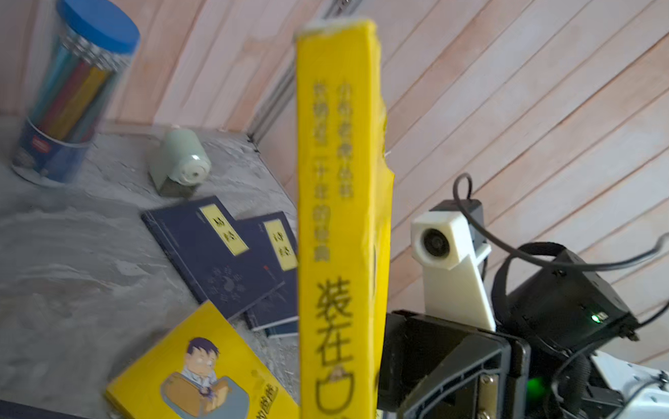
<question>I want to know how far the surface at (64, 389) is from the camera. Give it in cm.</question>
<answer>The camera is 30 cm from the surface at (64, 389).</answer>
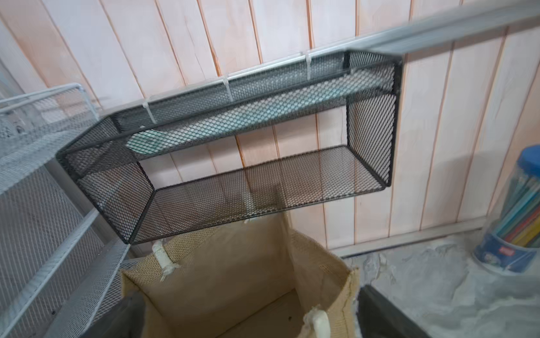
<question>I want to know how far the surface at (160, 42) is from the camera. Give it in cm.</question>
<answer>The camera is 29 cm from the surface at (160, 42).</answer>
